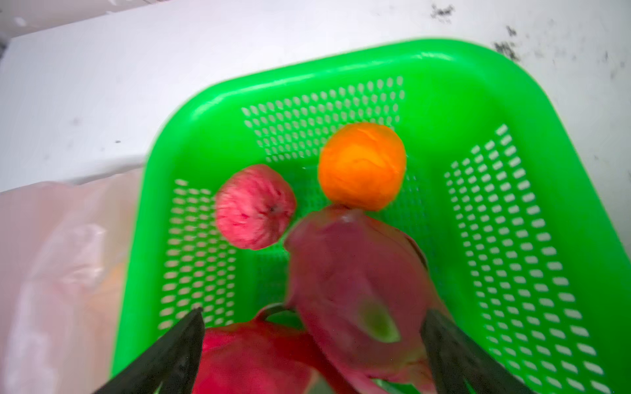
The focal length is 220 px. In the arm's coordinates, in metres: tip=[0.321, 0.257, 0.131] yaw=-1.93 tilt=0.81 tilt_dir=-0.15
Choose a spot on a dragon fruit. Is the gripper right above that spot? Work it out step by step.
Dragon fruit: at (362, 294)
Where the gripper would land: (326, 310)
Error right in the picture: about 0.020 m
Error up in the picture: about 0.009 m
Picture right, in the arm's axes = (cos(yaw), sin(yaw)) = (cos(-1.93), sin(-1.93)) = (-0.352, -0.936)
Picture up, in the arm's axes = (-sin(yaw), cos(yaw)) = (0.936, -0.352)
Move = error right * picture right + error up * picture up = 0.020 * (-0.352, -0.936) + 0.009 * (0.936, -0.352) = (0.001, -0.022) m
Goal = tip + move = (0.321, 0.257) + (0.001, -0.022) = (0.322, 0.235) m
Length of the move = sqrt(0.001^2 + (-0.022)^2) = 0.022 m
Lined up (within 0.02 m)? 0.022 >= 0.02, so no
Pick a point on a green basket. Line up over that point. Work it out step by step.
Green basket: at (498, 207)
Where the gripper would land: (326, 310)
Error right in the picture: about 0.114 m
Error up in the picture: about 0.060 m
Picture right, in the arm's axes = (cos(yaw), sin(yaw)) = (cos(-1.93), sin(-1.93)) = (-0.352, -0.936)
Picture up, in the arm's axes = (-sin(yaw), cos(yaw)) = (0.936, -0.352)
Move = error right * picture right + error up * picture up = 0.114 * (-0.352, -0.936) + 0.060 * (0.936, -0.352) = (0.016, -0.128) m
Goal = tip + move = (0.321, 0.257) + (0.016, -0.128) = (0.337, 0.129) m
Length of the move = sqrt(0.016^2 + (-0.128)^2) = 0.129 m
Already lined up (within 0.02 m)? 0.129 >= 0.02, so no
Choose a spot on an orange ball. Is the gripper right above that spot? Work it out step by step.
Orange ball: at (362, 156)
Where the gripper would land: (326, 310)
Error right in the picture: about 0.025 m
Error up in the picture: about 0.095 m
Picture right, in the arm's axes = (cos(yaw), sin(yaw)) = (cos(-1.93), sin(-1.93)) = (-0.352, -0.936)
Picture up, in the arm's axes = (-sin(yaw), cos(yaw)) = (0.936, -0.352)
Move = error right * picture right + error up * picture up = 0.025 * (-0.352, -0.936) + 0.095 * (0.936, -0.352) = (0.080, -0.057) m
Goal = tip + move = (0.321, 0.257) + (0.080, -0.057) = (0.401, 0.200) m
Length of the move = sqrt(0.080^2 + (-0.057)^2) = 0.098 m
Lined up (within 0.02 m)? 0.098 >= 0.02, so no
